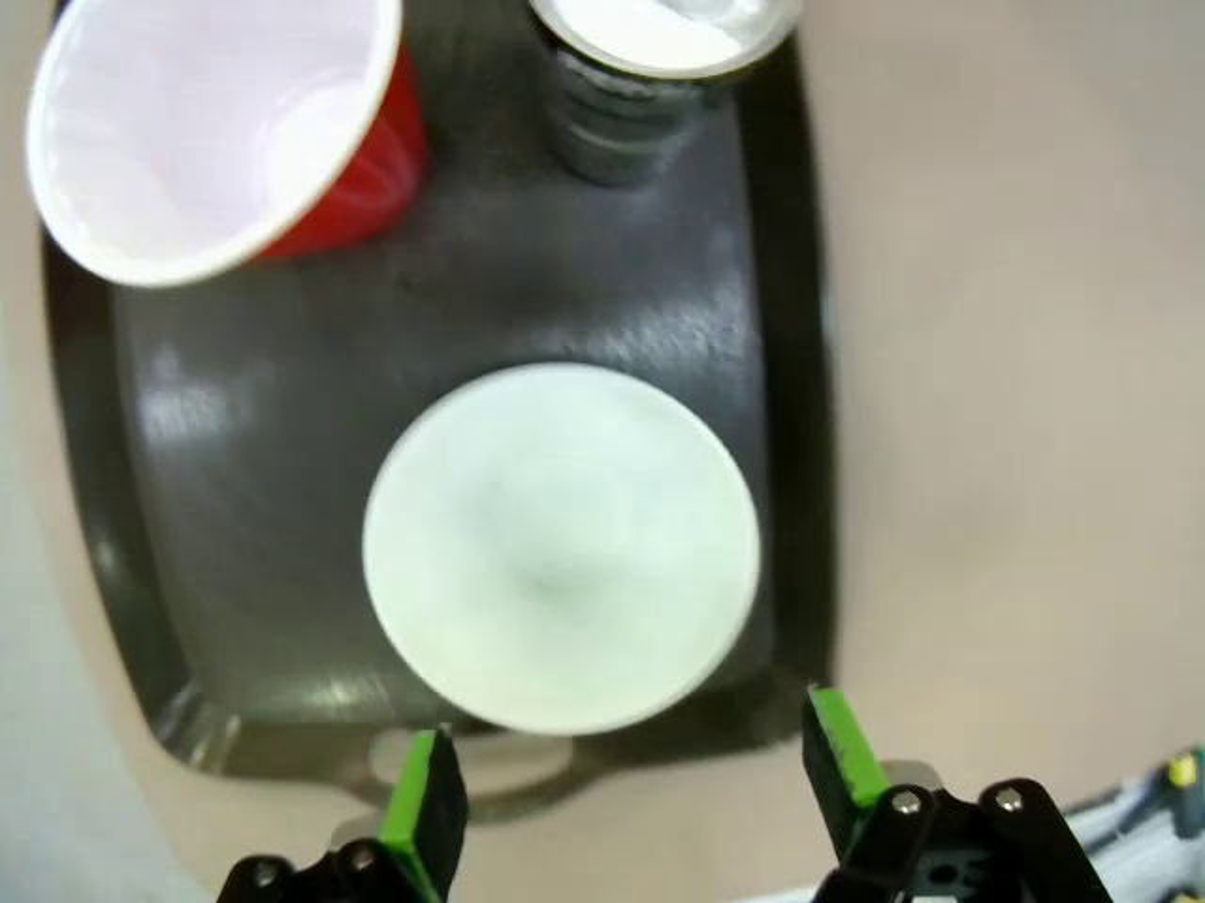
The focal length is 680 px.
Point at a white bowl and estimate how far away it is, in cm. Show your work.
Location: (562, 544)
Edges: (425, 413), (698, 686)
Apparent size = sqrt((698 - 425)^2 + (686 - 413)^2) = 386 px
Actual size: about 11.4 cm
Distance = focal length * actual size / apparent size = 680 * 11.4 / 386 = 20.1 cm
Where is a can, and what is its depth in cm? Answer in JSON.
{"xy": [633, 70], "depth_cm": 10.7}
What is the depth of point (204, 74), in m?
0.159
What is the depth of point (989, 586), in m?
0.257
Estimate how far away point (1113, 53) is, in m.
0.205
